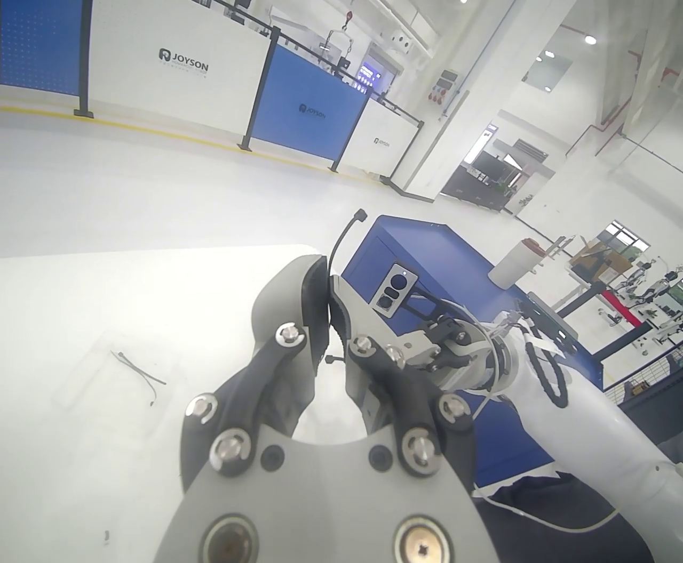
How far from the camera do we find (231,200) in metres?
2.015

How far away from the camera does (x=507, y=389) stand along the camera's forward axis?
26.1 centimetres

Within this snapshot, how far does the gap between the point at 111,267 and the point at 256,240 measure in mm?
1422

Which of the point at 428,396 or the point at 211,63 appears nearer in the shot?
the point at 428,396

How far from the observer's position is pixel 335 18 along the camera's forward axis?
3.987 m

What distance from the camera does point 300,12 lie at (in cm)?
372.8

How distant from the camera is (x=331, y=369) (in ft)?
1.484

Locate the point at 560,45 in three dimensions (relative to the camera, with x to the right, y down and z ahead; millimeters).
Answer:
(4300, -4449, 4185)

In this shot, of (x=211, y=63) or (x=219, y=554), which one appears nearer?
(x=219, y=554)

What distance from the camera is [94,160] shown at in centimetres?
161.9

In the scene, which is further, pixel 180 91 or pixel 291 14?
pixel 291 14

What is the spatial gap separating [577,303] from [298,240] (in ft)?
7.462

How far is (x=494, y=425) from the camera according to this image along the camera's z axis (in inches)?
19.26

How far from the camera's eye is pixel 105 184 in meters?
1.510

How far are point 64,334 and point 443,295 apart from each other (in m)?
0.648

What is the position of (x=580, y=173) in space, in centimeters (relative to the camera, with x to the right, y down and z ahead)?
(503.0, -219.0, 478.7)

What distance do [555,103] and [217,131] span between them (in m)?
6.342

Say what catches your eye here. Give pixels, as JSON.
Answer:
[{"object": "zip tie", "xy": [335, 247]}]
